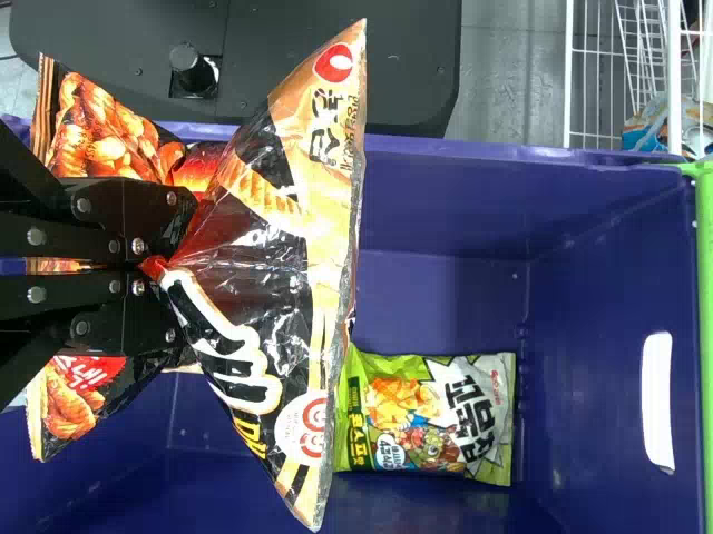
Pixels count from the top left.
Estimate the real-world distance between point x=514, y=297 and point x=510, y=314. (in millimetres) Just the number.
16

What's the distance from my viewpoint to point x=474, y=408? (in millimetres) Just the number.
365

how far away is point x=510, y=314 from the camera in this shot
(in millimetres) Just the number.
397

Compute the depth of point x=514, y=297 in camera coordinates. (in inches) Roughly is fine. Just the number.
16

